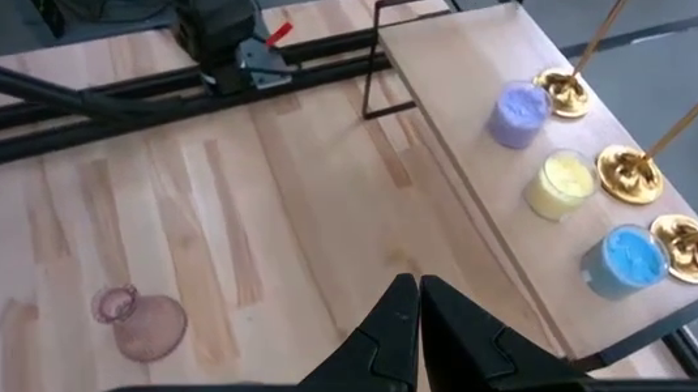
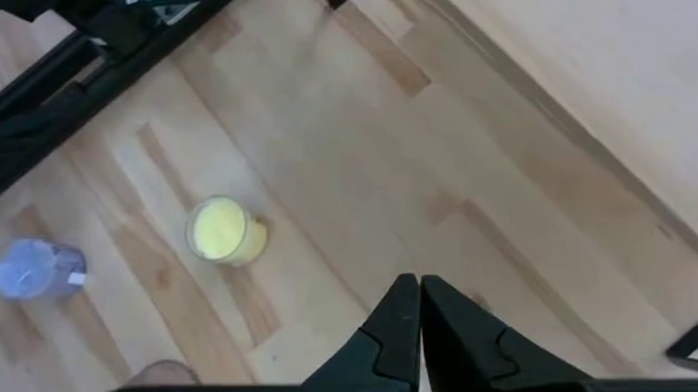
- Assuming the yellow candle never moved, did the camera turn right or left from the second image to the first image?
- left
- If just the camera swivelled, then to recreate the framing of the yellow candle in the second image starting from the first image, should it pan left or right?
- right
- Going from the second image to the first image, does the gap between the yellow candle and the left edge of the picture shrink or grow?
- grow
